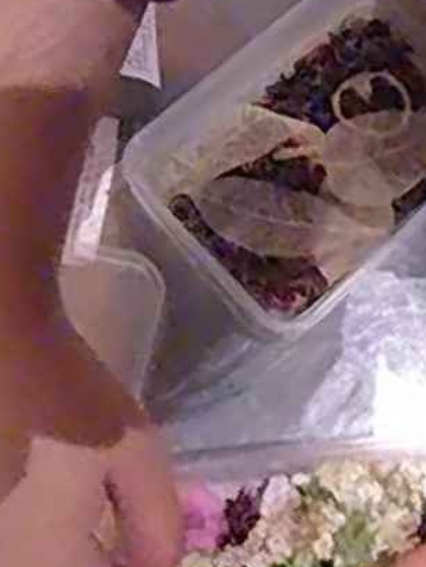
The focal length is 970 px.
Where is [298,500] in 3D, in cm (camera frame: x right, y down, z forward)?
(3.4, 8.2, 39.0)

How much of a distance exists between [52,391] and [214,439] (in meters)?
0.078

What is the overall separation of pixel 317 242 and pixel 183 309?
72 millimetres

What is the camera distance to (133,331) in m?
0.478

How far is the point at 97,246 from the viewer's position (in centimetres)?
48.4

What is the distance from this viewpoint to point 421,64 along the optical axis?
1.574 ft

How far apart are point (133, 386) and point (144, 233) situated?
72 mm

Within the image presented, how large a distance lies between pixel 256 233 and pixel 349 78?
96 millimetres

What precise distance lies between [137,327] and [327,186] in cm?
11.3

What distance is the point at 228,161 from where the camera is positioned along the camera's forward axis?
0.471 metres

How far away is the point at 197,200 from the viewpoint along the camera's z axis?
47.3cm

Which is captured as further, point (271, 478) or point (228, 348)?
point (228, 348)

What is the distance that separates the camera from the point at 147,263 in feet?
1.592

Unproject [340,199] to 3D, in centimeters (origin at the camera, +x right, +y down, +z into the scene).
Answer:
(6.1, -4.0, 46.1)

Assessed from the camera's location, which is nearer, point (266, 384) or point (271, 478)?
point (271, 478)

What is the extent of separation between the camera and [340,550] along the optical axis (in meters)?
0.349

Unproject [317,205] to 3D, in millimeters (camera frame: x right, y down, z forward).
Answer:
(50, -37, 465)

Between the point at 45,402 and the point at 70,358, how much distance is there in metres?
0.023

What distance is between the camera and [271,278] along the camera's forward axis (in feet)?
1.533

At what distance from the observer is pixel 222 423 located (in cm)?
46.1

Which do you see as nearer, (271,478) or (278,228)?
(271,478)
